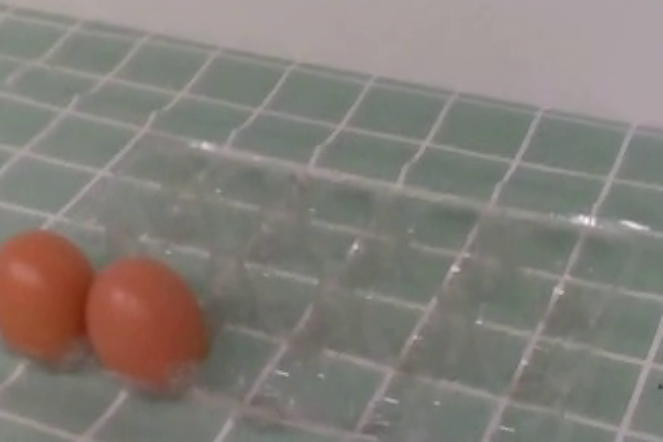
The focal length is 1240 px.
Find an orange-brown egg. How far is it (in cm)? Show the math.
Position in the image: (37, 273)
Opposite edges: (29, 354), (45, 232)
Span in pixels = sqrt((45 - 29)**2 + (354 - 232)**2) = 123 px
Real span ~ 4.8 cm
Distance = focal length * real span / span in pixels = 1240 * 4.8 / 123 = 48.4 cm
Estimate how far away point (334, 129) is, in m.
0.64
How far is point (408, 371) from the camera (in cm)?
50.1
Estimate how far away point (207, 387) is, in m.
0.50
